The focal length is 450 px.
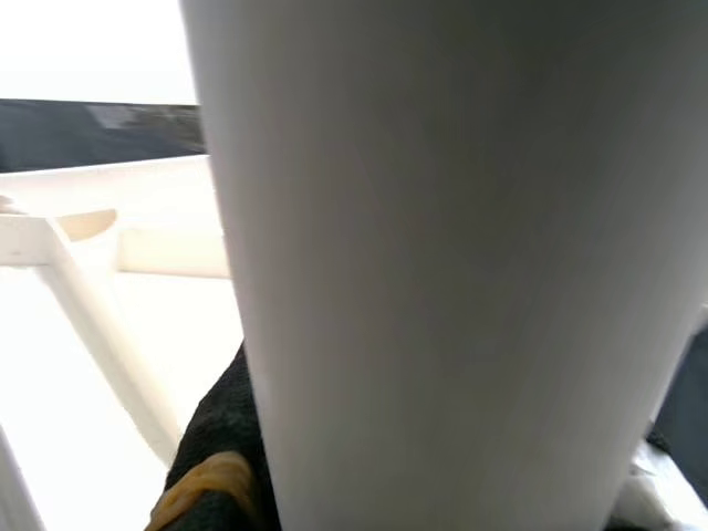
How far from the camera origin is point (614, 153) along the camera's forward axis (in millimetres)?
43

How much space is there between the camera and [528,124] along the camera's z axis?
0.042 metres

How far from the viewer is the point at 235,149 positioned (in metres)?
0.052

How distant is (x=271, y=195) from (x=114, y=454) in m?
0.162

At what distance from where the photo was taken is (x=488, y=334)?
5.0cm

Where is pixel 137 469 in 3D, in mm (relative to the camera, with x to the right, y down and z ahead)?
(-80, 77, 166)

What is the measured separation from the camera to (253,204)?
53 mm

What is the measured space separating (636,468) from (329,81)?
69mm

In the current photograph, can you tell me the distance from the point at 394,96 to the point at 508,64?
1.0 centimetres

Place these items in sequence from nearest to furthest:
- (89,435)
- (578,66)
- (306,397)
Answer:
(578,66)
(306,397)
(89,435)

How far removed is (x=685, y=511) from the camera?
0.062 m

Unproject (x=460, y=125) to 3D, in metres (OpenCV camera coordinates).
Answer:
(0.010, -0.013, 0.042)

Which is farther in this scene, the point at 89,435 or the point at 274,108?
the point at 89,435

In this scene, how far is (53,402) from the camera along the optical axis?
176 mm

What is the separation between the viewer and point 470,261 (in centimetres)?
4.7

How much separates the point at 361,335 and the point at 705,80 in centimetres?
4.2

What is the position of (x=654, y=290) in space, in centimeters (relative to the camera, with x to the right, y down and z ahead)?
(3.4, 0.3, 5.0)

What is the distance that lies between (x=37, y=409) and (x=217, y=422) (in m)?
0.148

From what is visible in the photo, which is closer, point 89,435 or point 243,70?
point 243,70

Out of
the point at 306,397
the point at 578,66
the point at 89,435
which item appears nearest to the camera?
the point at 578,66

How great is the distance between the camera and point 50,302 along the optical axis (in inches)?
8.53
